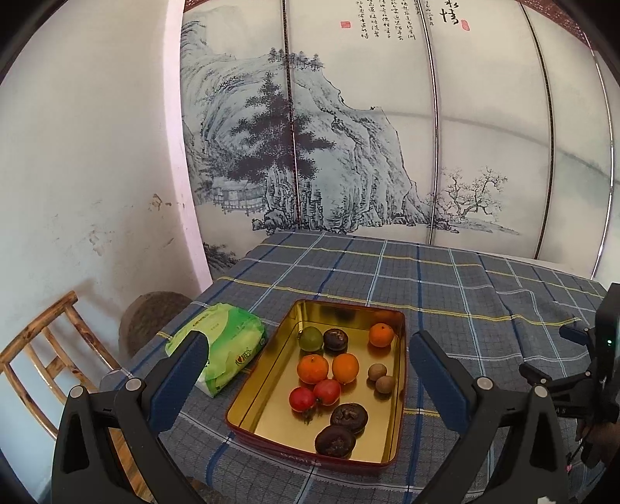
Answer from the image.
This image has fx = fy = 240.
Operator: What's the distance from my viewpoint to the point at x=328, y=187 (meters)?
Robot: about 0.808 m
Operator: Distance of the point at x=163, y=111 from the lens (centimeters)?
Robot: about 74.9 cm
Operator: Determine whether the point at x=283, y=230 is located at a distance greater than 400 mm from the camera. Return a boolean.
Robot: true
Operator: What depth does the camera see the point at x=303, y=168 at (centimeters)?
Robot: about 79.6 cm
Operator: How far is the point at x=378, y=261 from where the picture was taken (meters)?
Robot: about 0.601 m
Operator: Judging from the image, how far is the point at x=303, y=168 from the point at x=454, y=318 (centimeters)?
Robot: about 67.1 cm
